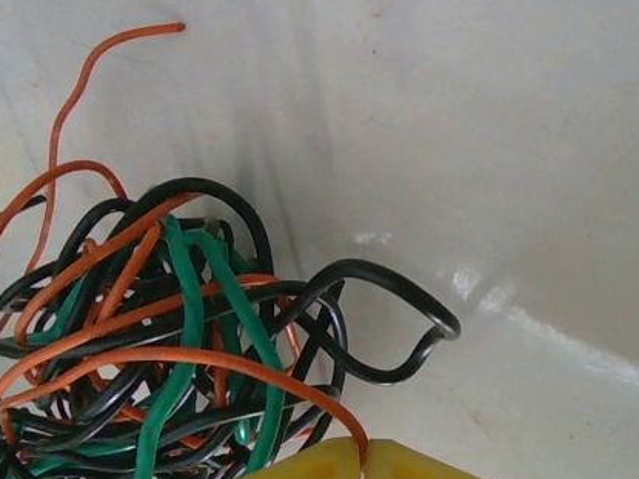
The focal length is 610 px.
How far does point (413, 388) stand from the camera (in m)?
0.127

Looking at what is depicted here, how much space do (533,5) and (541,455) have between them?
0.080 m

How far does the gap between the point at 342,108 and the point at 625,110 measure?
0.164ft

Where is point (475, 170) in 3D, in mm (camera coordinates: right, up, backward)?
(26, 12, -101)

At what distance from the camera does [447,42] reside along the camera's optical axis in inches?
3.81

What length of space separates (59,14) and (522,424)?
14.7cm

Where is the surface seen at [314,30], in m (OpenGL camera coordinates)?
(-0.001, 0.038, -0.112)

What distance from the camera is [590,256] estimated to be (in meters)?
0.094

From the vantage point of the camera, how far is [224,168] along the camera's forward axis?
140 mm

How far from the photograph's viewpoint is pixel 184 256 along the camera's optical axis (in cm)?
11.0

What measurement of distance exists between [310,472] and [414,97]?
63 millimetres

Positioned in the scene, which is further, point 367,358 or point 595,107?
point 367,358

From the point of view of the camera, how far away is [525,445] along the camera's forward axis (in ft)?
0.373

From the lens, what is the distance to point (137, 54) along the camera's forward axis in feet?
0.475

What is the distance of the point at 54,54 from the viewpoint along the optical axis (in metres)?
0.165

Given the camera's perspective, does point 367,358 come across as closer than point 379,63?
No

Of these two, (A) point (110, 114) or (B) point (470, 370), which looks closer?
(B) point (470, 370)
